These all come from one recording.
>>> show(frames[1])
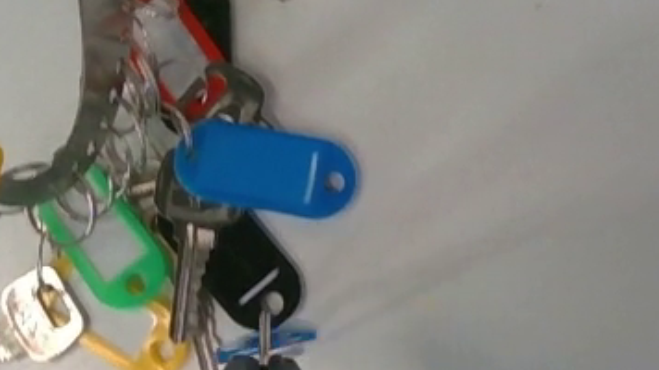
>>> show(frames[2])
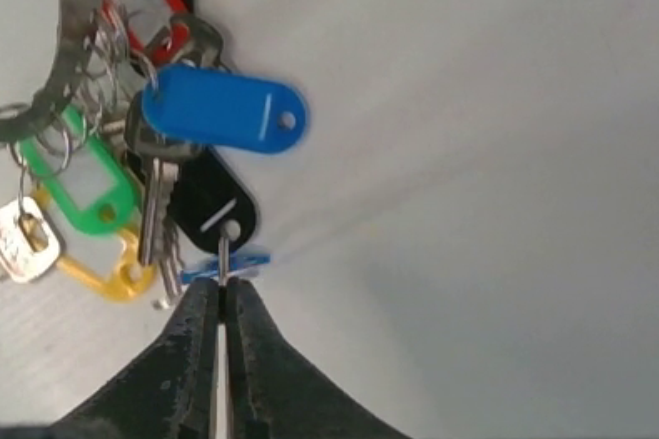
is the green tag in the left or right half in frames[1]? left
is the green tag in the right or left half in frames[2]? left
